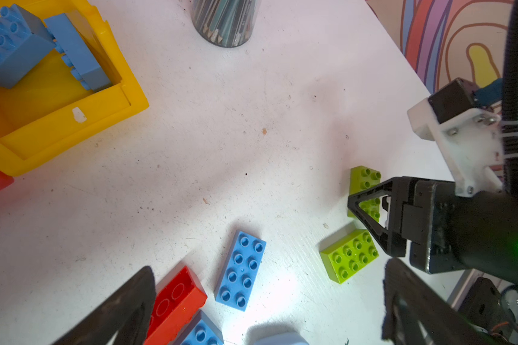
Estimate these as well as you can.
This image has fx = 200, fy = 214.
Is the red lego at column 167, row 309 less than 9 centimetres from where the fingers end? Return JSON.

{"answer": true}

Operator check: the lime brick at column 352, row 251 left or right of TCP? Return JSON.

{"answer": "right"}

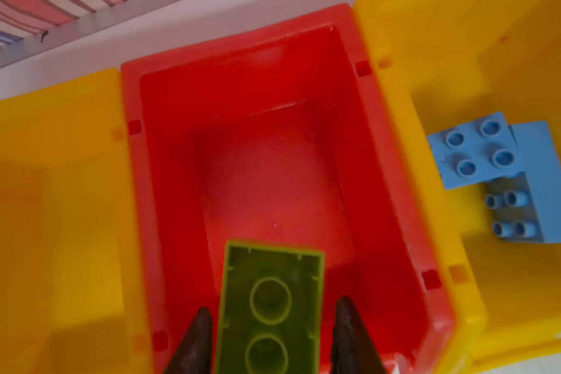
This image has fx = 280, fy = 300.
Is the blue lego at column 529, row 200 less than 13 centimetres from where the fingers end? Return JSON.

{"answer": false}

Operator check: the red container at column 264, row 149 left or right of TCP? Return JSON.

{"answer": "right"}

